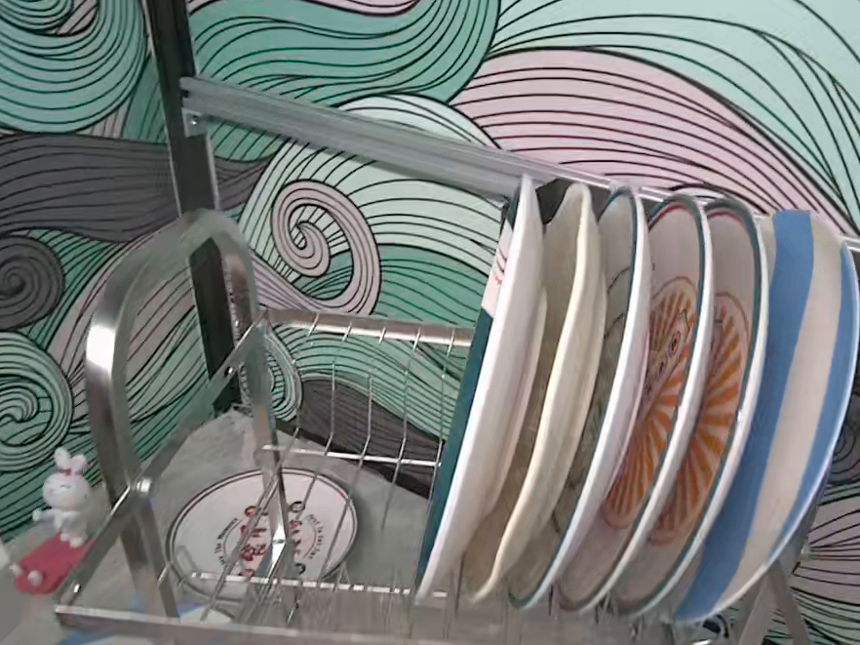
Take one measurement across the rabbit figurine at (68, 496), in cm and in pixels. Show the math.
True size ≈ 8.2 cm
Opposite edges: (57, 535), (82, 455)
Apparent size = √((82 - 57)² + (535 - 455)²) = 84 px
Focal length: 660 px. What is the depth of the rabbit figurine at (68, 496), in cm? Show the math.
Distance = focal length · true size / apparent size = 660 · 8.2 / 84 = 64.4 cm
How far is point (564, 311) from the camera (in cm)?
26.3
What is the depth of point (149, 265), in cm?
30.5
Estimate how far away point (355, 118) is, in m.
0.669
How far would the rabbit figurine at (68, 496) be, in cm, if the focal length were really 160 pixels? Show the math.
Distance = focal length · true size / apparent size = 160 · 8.2 / 84 = 15.6 cm
